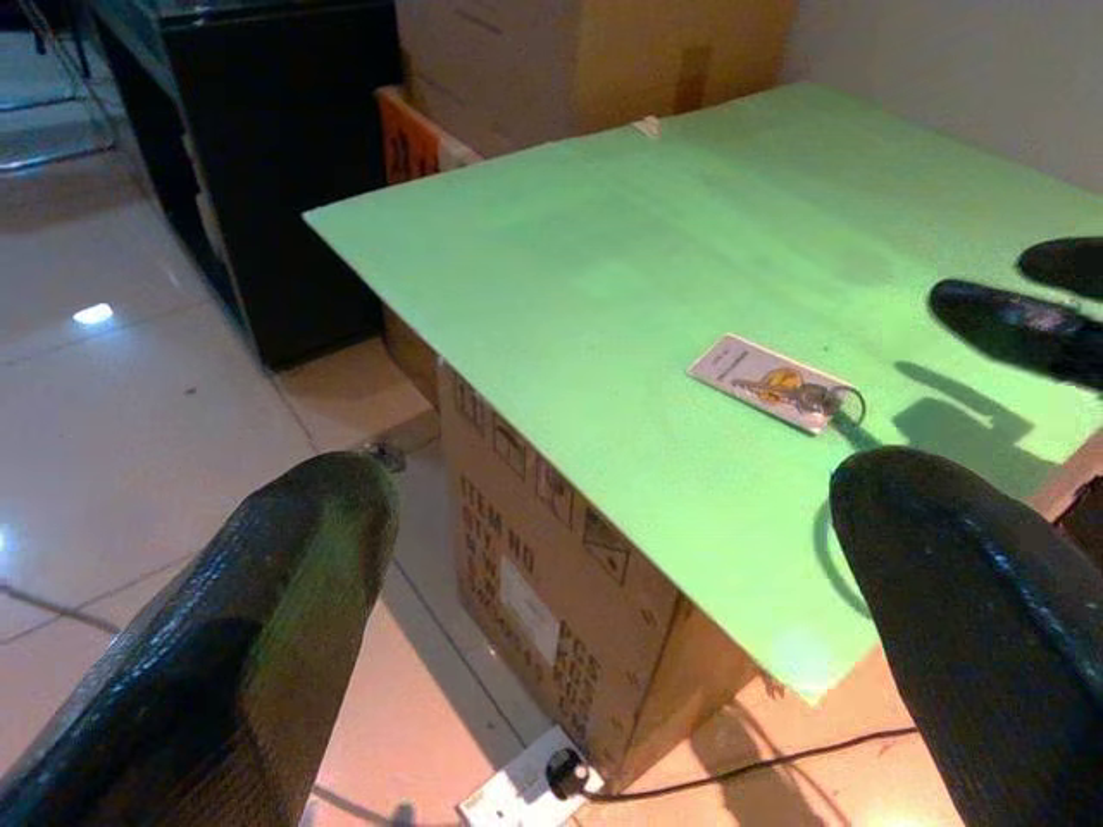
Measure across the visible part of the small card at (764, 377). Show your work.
Actual span ≈ 7.7 cm
Opposite edges: (709, 351), (835, 411)
Apparent span = √((835 - 709)² + (411 - 351)²) = 140 px
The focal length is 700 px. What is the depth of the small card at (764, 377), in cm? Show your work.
Depth = focal length · actual span / apparent span = 700 · 7.7 / 140 = 38.5 cm
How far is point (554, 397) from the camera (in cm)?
37.8
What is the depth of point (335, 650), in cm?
8.1
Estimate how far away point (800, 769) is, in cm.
79.9
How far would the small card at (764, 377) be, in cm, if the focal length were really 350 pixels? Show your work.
Depth = focal length · actual span / apparent span = 350 · 7.7 / 140 = 19.2 cm
